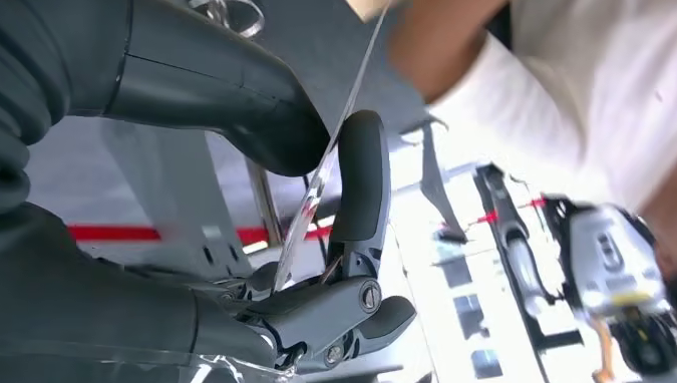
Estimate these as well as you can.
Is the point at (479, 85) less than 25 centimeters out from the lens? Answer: no
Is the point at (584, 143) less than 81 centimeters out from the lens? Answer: yes
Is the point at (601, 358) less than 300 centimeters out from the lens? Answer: yes
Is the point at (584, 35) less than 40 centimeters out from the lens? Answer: no
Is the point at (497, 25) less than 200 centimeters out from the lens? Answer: yes
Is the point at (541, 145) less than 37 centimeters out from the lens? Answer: no
